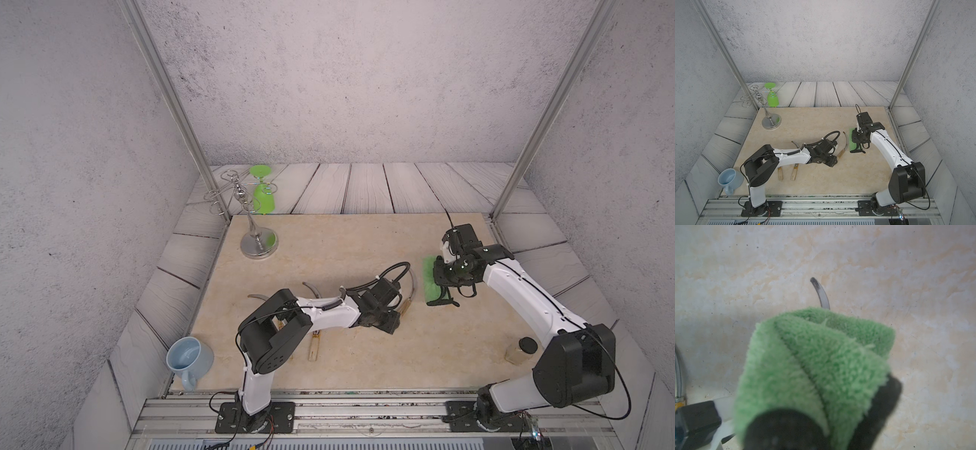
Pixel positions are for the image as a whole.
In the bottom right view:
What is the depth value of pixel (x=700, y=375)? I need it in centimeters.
The camera is 30.2 centimeters from pixel (x=700, y=375).
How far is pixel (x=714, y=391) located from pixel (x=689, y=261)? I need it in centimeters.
The distance is about 26.6 centimeters.
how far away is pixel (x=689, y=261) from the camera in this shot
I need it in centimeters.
30.1 centimeters.
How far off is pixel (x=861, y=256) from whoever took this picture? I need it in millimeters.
Depth: 226 millimeters.
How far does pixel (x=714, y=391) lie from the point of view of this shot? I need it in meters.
Pixel (x=714, y=391) sits about 0.295 meters away.
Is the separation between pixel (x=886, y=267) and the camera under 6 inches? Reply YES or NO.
NO
